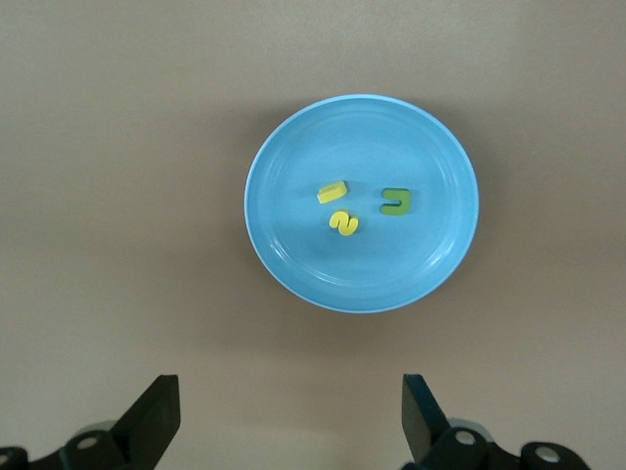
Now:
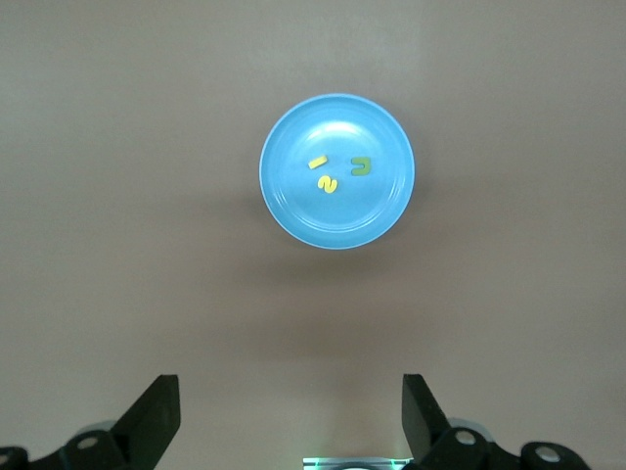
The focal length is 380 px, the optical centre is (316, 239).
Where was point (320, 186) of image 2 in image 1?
[332, 225]
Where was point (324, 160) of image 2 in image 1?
[341, 191]
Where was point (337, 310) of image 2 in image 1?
[344, 379]
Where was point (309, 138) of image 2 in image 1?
[322, 153]
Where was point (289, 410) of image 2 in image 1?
out of view
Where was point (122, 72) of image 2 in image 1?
[40, 32]
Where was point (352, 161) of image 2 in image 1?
[384, 193]
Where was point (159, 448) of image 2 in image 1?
on the gripper
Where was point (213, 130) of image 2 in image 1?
[180, 131]
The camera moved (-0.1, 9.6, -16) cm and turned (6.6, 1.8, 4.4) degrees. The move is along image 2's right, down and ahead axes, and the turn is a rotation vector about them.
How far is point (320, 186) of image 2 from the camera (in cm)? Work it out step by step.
Match in image 1: (332, 225)
Lens distortion: small
With the camera's turn undone = (332, 225) rotated by (-6.6, -1.8, -4.4) degrees = (321, 268)
Disparity in y = 268 − 186 = 82 px
Pixels from centre = 268 − 239 = 29 px
Depth = (focal length × move down − pixels from centre × move ahead) / disparity = (380 × 9.6 − 29 × (-16)) / 82 = (3648 − (-464)) / 82 = 4112 / 82 = 50.1 cm
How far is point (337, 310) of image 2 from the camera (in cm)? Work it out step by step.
Match in image 1: (344, 379)
Lens distortion: small
With the camera's turn undone = (344, 379) rotated by (-6.6, -1.8, -4.4) degrees = (346, 428)
Disparity in y = 428 − 310 = 118 px
Pixels from centre = 428 − 239 = 189 px
Depth = (focal length × move down − pixels from centre × move ahead) / disparity = (380 × 9.6 − 189 × (-16)) / 118 = (3648 − (-3024)) / 118 = 6672 / 118 = 56.5 cm
